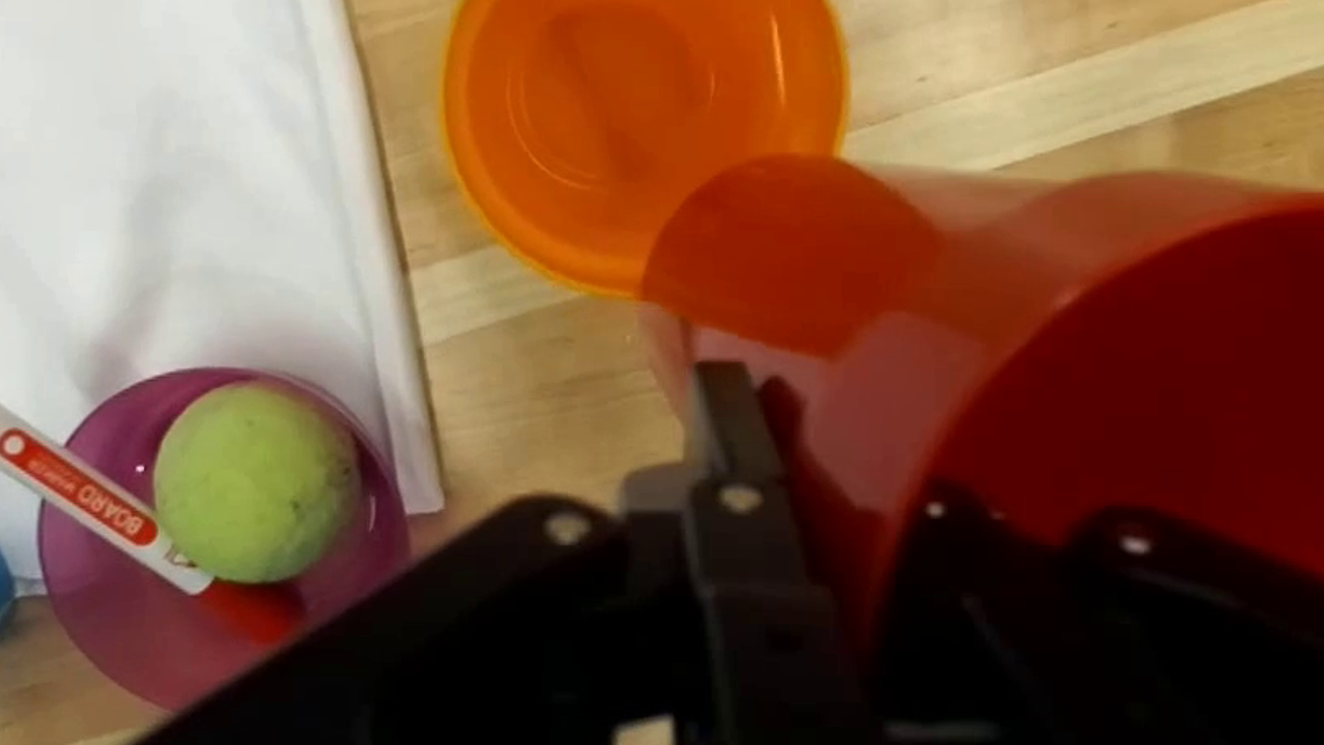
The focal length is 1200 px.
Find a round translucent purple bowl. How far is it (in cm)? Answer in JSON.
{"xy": [151, 636], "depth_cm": 40.8}
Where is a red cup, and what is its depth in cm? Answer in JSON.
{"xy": [1293, 365], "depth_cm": 17.4}
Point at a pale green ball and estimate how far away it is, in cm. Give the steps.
Position in the image: (261, 492)
Edge pixels: (171, 429), (334, 538)
Size in pixels = √((334 − 171)² + (538 − 429)²) = 196 px
Physical size ≈ 6.1 cm
Depth = focal length × physical size / size in pixels = 1200 × 6.1 / 196 = 37.3 cm
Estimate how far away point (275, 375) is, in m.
0.413
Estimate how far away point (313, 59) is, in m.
0.396
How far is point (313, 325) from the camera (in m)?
0.416
